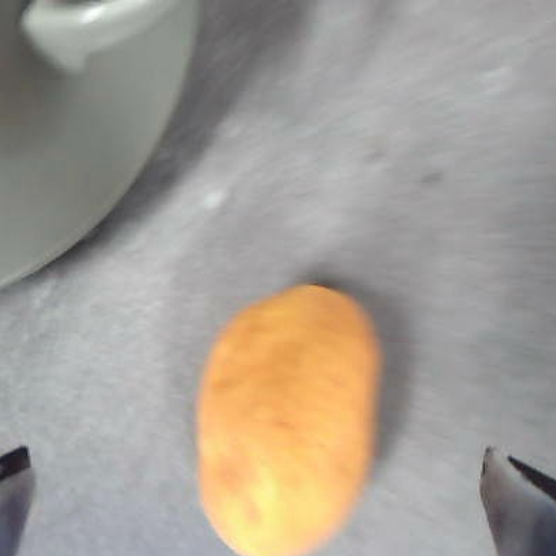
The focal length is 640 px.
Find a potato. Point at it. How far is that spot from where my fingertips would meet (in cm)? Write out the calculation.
Where the fingertips would meet: at (260, 464), depth ≈ 13.4 cm
Potato: at (288, 422), depth ≈ 20.3 cm
Forward = object depth - fingertip depth = 20.3 - 13.4 = 6.9 cm
Right of the fingertips ≈ 0.9 cm
Down from the fingertips ≈ 0.0 cm
Distance = sqrt(forward^2 + right^2 + down^2) = sqrt(6.9^2 + 0.9^2 + 0.0^2) = 7.0 cm
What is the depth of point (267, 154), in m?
0.261
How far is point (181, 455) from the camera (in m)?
0.256
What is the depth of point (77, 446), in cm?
26.1
